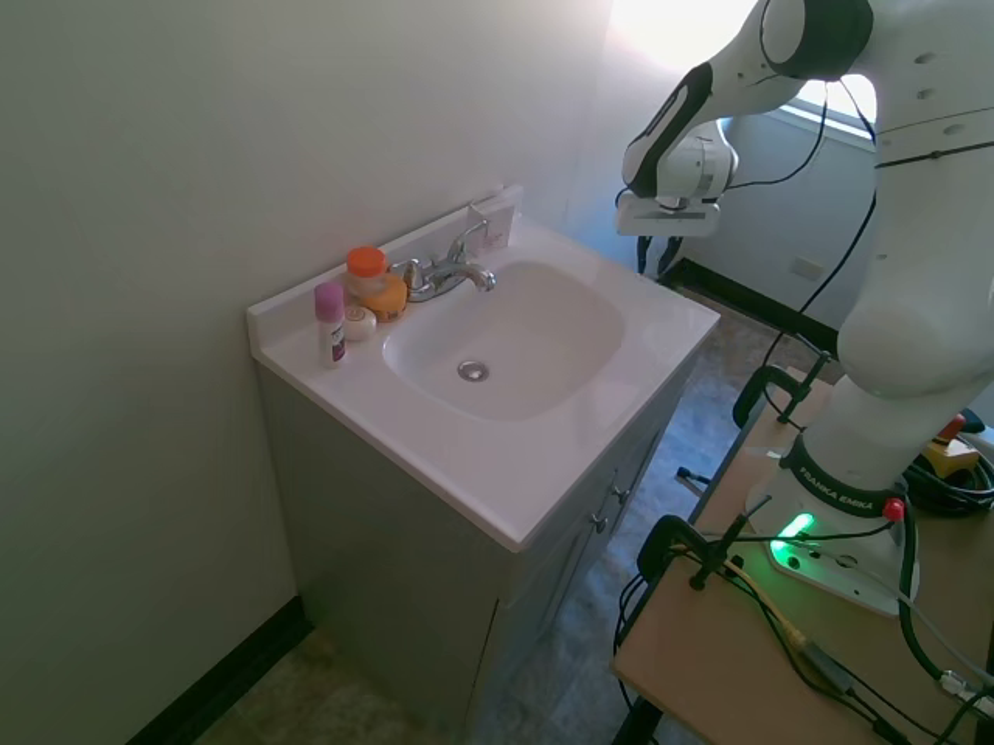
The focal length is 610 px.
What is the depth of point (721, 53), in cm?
79.9
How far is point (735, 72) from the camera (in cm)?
77.8
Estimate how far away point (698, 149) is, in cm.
96.2
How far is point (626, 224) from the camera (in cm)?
115.7
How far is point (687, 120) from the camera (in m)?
0.85
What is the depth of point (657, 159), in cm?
92.7
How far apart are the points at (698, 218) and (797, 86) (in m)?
0.40
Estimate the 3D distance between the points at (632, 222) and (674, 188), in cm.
17.9
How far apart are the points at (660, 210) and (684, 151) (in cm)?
18.7
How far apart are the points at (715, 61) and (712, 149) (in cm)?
17.8
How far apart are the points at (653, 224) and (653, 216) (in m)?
0.01
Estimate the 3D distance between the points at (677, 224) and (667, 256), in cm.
7.8
